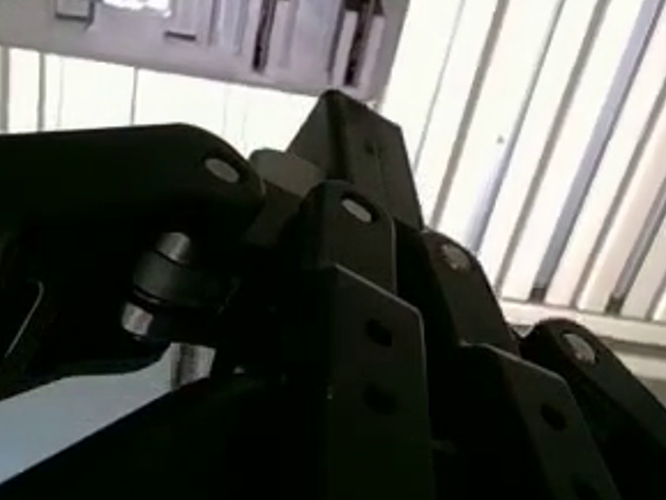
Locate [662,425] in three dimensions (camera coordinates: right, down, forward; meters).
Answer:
(0.039, 0.021, 0.110)

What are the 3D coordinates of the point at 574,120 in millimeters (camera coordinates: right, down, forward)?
(104, -56, 392)

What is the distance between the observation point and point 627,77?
380 millimetres

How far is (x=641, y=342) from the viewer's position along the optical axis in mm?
468

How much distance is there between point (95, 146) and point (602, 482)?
0.211ft

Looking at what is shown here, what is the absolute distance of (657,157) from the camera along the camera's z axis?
15.90 inches

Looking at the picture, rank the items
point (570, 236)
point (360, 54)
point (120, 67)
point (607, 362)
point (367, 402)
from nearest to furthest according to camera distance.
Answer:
point (367, 402) < point (607, 362) < point (360, 54) < point (120, 67) < point (570, 236)

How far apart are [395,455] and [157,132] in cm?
5.4

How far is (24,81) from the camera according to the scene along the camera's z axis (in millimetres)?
376

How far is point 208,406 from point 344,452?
15mm

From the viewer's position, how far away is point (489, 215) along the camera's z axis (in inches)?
16.56

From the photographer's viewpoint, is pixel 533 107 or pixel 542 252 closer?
pixel 533 107

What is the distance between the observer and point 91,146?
0.103 meters

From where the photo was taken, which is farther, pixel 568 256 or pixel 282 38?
pixel 568 256

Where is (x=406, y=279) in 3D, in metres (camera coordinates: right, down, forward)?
(0.010, 0.004, 0.123)

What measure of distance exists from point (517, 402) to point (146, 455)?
0.124 ft

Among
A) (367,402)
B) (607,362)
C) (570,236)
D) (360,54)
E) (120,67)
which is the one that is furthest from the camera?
(570,236)

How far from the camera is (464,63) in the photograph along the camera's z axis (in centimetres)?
37.5

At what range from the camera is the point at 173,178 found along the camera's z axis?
0.105 m

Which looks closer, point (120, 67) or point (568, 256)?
point (120, 67)

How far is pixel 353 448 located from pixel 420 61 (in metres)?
0.314

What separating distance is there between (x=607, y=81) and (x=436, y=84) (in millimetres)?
72

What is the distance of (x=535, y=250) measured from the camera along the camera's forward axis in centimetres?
43.2
